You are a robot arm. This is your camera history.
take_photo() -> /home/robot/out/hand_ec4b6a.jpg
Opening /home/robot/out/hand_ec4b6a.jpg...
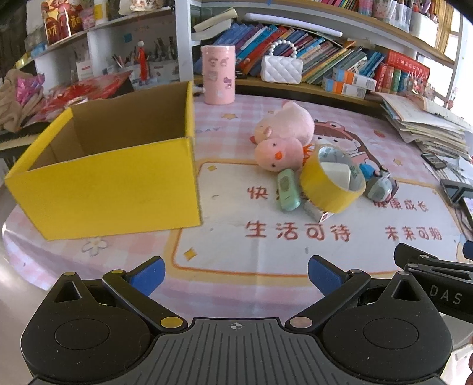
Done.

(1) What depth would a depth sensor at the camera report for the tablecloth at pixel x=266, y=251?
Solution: 9.4 in
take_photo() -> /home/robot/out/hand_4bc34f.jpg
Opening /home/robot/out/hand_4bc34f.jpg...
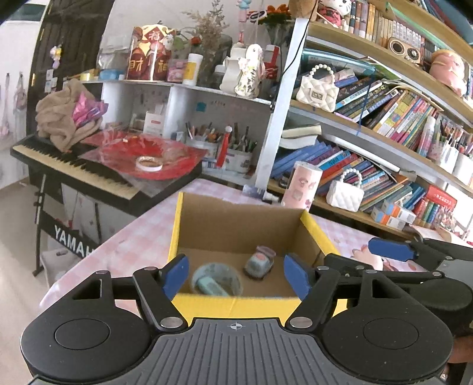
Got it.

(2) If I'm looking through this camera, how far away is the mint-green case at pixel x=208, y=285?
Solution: 12.3 in
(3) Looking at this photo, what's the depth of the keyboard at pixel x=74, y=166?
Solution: 22.4 in
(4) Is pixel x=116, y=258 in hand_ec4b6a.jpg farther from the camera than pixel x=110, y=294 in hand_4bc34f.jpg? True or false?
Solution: True
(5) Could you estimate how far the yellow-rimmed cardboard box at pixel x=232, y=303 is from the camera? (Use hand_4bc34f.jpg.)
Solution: 7.5 in
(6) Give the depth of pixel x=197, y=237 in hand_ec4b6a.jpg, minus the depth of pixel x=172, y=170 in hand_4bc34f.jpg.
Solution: -13.9 in
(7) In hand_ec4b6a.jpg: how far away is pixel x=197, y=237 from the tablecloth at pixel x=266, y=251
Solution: 3.1 in
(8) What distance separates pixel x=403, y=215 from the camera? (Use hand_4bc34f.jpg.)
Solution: 25.5 in
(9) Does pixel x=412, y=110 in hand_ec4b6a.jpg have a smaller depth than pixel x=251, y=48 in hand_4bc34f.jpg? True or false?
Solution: True
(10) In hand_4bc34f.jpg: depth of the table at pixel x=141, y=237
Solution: 15.8 in
